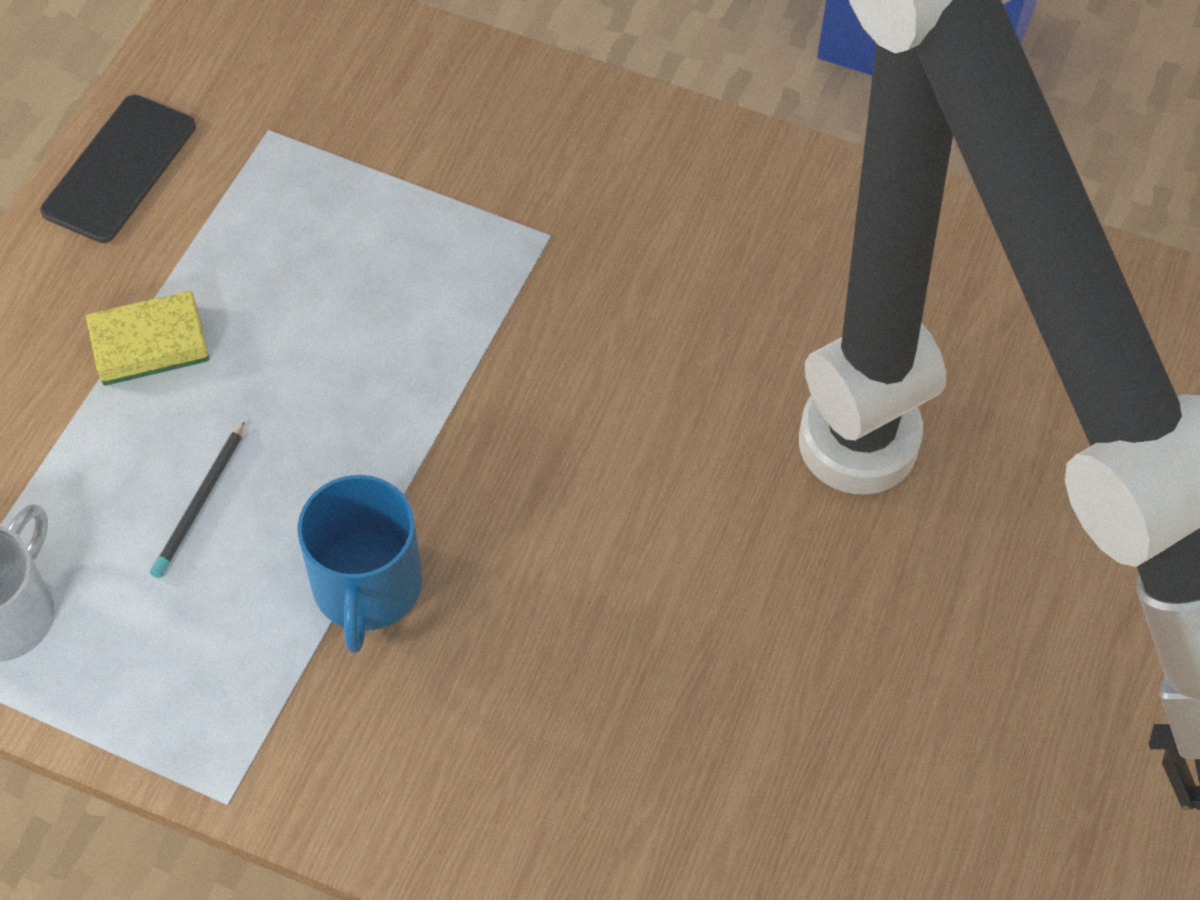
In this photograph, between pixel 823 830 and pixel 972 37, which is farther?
pixel 823 830

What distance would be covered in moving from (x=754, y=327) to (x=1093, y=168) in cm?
131.3

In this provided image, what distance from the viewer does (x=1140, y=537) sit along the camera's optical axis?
1130mm

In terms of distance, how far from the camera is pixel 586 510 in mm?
1572

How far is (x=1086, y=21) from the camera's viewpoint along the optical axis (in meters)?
2.945

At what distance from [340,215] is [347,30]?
8.24 inches

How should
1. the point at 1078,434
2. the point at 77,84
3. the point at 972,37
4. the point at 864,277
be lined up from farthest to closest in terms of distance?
the point at 77,84 > the point at 1078,434 > the point at 864,277 > the point at 972,37

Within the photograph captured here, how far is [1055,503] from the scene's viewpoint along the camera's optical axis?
5.184ft

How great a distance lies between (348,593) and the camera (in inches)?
56.82

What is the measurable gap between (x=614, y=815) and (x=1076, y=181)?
0.576 meters

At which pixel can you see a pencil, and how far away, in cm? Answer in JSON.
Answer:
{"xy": [196, 503], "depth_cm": 155.7}

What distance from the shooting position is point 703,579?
1543 millimetres

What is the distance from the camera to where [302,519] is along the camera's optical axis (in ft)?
4.790

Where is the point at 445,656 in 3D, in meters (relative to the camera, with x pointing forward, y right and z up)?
(1.508, -0.116, -0.156)

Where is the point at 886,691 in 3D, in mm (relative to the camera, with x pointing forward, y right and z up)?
(1498, 214, -181)

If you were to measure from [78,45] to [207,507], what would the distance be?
1.540 m

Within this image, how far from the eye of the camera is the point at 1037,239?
3.757ft

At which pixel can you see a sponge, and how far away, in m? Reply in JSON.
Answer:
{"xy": [147, 338], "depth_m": 1.614}

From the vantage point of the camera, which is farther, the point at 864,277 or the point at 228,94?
the point at 228,94
